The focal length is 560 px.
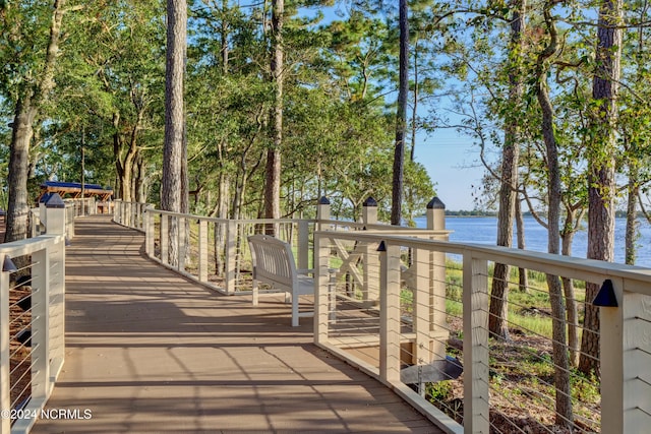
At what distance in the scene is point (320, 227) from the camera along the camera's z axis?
7.20 meters

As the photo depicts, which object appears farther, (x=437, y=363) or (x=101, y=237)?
(x=101, y=237)

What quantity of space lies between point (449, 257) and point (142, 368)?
26758 millimetres

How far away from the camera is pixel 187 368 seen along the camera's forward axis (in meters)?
4.11

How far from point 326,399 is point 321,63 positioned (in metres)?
16.5

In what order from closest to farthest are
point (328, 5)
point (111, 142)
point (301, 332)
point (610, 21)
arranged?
point (301, 332) < point (610, 21) < point (328, 5) < point (111, 142)

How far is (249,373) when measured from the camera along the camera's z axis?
402 cm

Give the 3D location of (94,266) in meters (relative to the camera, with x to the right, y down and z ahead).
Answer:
(-4.23, 0.91, 10.23)

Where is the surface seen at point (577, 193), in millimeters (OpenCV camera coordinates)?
(4602, -428, 10234)

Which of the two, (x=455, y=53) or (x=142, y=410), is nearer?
(x=142, y=410)

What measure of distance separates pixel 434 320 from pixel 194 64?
15.2 meters

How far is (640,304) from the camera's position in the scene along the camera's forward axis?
6.05 ft

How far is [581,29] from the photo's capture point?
732 cm

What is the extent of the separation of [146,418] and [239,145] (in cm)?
1772

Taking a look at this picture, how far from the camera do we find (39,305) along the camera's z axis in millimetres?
3293

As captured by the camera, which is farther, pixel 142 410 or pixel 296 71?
pixel 296 71

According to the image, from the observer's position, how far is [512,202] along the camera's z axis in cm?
1257

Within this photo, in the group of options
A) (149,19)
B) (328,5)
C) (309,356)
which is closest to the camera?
(309,356)

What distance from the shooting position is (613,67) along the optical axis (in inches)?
333

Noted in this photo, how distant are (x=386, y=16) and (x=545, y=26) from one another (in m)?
13.9

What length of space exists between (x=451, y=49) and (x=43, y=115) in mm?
11592

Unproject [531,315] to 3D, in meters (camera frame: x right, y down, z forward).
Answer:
(6.36, 3.05, 17.30)

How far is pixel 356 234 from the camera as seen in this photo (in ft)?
14.3
